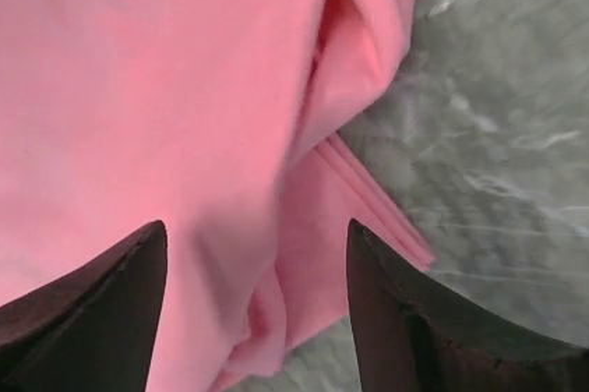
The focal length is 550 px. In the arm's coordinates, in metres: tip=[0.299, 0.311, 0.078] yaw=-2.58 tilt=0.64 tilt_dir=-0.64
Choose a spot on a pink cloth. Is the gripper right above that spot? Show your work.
Pink cloth: pixel (87, 38)
Going straight down, the gripper lands at: (270, 214)
Offset right in the image ≈ -0.081 m
Offset up in the image ≈ 0.048 m
Image right, in the arm's axes = (cos(yaw), sin(yaw)) = (cos(-2.58), sin(-2.58)) = (-0.846, -0.533)
Image up, in the arm's axes = (-sin(yaw), cos(yaw)) = (0.533, -0.846)
Move = offset right × image right + offset up × image up = -0.081 × (-0.846, -0.533) + 0.048 × (0.533, -0.846) = (0.094, 0.003) m
Target = tip + move = (0.299, 0.311) + (0.094, 0.003) = (0.393, 0.314) m
Distance to move = √(0.094² + 0.003²) = 0.094 m
Lined up (within 0.02 m)? 0.094 ≥ 0.02, so no
